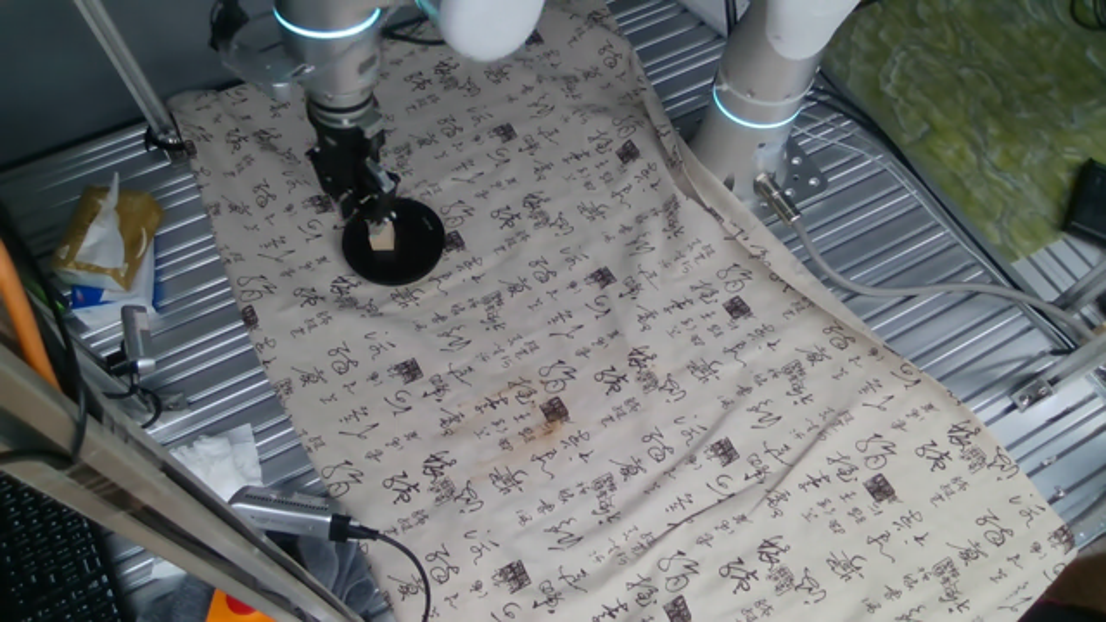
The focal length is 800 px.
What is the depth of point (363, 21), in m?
0.767
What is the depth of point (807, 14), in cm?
90.3
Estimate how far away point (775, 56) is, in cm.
97.0
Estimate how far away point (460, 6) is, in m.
0.682
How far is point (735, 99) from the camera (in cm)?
105.9
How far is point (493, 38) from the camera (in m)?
0.716
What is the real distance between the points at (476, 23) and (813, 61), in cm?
49.3
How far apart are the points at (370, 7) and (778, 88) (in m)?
0.526
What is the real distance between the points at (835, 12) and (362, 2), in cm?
53.2
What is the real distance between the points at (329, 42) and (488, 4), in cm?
18.4
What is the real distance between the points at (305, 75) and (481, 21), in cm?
21.6
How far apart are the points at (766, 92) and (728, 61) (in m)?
0.065
